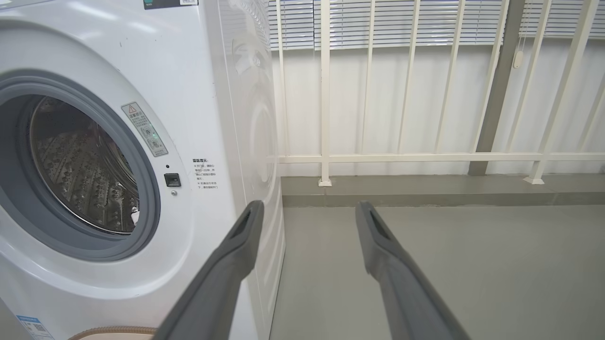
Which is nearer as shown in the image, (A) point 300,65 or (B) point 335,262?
(B) point 335,262

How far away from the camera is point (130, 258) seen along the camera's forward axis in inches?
17.33

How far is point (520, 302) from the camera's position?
2.181 feet

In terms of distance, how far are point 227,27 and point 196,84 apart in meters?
0.101

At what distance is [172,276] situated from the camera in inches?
16.65

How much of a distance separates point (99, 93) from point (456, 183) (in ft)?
5.081

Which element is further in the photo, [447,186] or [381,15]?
[447,186]

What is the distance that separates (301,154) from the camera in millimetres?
1415

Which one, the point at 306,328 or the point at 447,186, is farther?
the point at 447,186

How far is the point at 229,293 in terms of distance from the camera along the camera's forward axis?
0.226ft

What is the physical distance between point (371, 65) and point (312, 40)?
338 millimetres

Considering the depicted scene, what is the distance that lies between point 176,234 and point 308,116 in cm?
108.3

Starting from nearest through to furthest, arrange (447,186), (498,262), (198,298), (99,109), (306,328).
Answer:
(198,298), (99,109), (306,328), (498,262), (447,186)

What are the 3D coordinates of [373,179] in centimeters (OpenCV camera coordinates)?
(44.0, -5.7, 142.4)

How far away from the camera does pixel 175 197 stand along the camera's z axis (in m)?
0.380

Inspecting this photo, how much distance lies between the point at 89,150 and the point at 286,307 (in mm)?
766

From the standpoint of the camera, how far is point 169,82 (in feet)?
0.962

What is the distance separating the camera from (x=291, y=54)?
48.64 inches

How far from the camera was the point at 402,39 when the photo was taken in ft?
3.708

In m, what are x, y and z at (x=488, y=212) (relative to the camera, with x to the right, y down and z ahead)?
(0.939, 0.119, 1.139)

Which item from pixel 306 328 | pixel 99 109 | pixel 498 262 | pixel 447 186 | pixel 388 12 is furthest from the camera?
pixel 447 186

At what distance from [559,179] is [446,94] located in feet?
2.878

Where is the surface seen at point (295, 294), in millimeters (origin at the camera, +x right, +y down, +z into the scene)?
(-22, 337, 739)
